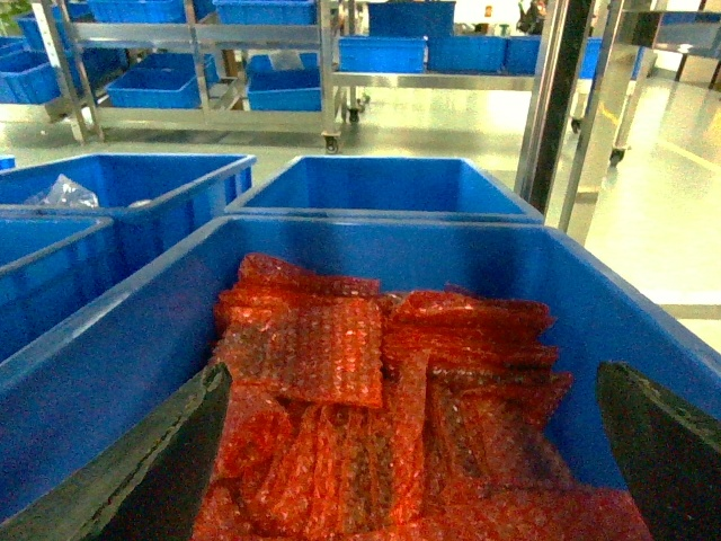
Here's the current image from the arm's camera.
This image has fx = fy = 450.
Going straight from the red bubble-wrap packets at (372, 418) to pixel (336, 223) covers 22.6 centimeters.
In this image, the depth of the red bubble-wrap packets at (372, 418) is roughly 30.2 centimeters.
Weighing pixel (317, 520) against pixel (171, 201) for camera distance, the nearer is pixel (317, 520).
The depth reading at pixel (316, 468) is 25.9 centimeters.
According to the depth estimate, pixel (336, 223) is 46.7 centimeters from the camera.
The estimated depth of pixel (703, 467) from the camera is 7.3 centimeters.
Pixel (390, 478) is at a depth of 25.5 centimeters.
